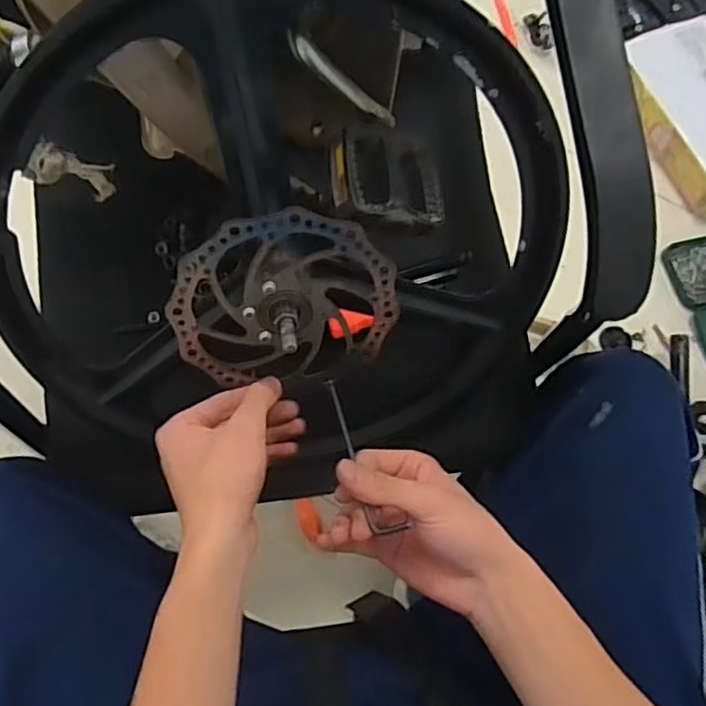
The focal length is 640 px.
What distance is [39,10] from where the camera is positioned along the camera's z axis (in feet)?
1.272

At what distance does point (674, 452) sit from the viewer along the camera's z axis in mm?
534

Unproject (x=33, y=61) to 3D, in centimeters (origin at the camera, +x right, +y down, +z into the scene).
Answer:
(-17.7, -16.2, 33.2)

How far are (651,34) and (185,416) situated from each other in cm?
129.5

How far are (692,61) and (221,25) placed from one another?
1.176 m

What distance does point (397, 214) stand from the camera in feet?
1.338

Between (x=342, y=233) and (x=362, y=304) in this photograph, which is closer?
(x=342, y=233)

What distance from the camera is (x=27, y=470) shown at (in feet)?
1.656

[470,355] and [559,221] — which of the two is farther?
[470,355]

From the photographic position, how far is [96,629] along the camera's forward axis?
1.451ft

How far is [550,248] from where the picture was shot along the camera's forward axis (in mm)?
477

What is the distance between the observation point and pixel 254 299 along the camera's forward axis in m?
0.414

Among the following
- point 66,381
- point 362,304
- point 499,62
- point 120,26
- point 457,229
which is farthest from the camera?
point 457,229

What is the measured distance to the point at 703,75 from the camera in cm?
122.1

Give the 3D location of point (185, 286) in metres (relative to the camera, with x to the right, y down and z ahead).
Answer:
(-0.108, -0.043, 0.398)

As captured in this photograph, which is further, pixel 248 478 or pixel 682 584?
pixel 682 584

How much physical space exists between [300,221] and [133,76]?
0.559ft

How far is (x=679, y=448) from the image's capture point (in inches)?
21.29

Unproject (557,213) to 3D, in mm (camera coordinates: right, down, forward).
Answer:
(142, -99, 456)

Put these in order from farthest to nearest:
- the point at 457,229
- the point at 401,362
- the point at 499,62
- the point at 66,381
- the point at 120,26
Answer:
the point at 457,229
the point at 401,362
the point at 66,381
the point at 499,62
the point at 120,26

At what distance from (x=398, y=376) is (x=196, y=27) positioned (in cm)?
32.8

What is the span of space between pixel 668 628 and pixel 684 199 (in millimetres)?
983

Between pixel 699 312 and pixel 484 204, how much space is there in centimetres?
68.3
